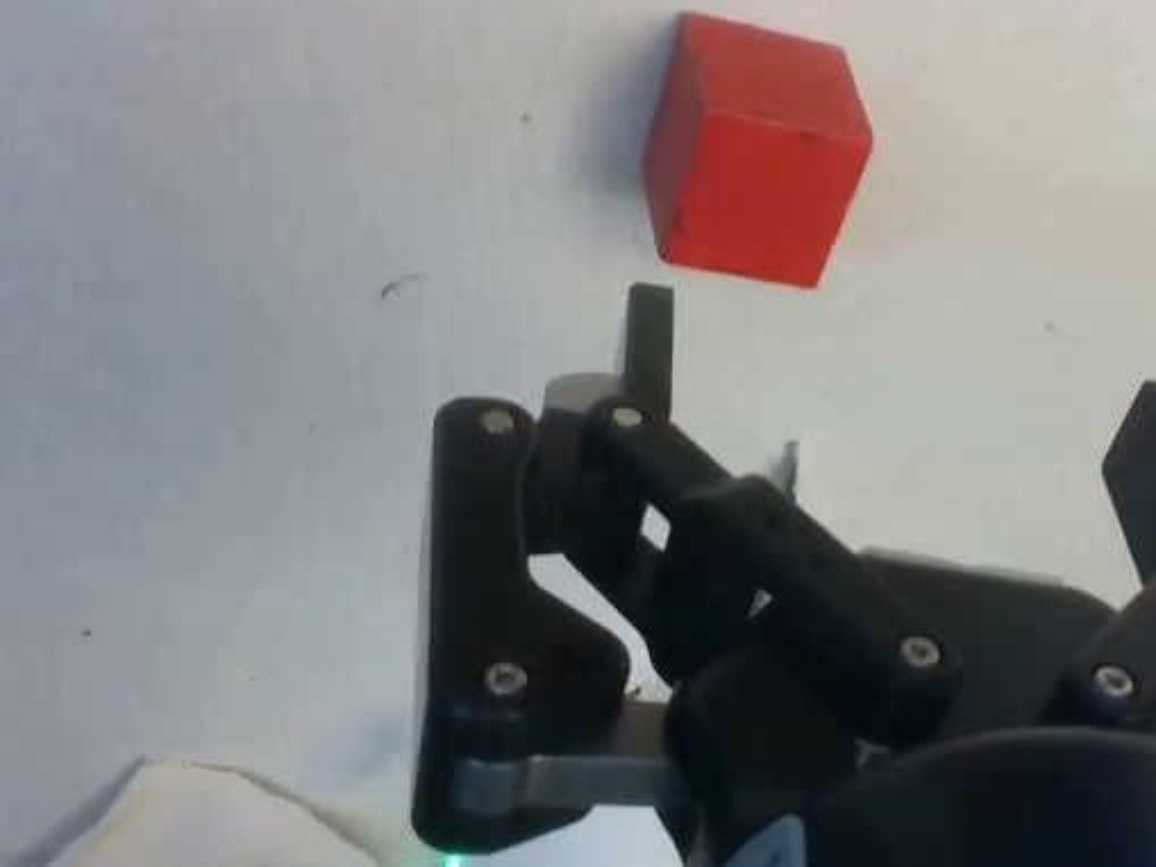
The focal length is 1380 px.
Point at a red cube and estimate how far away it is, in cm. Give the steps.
Location: (755, 153)
Opposite edges: (726, 273), (786, 35)
Apparent size = sqrt((786 - 726)^2 + (273 - 35)^2) = 245 px
True size ≈ 6.8 cm
Depth = focal length * true size / apparent size = 1380 * 6.8 / 245 = 38.3 cm
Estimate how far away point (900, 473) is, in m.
0.54
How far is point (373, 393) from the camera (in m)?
0.48
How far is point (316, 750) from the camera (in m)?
0.63
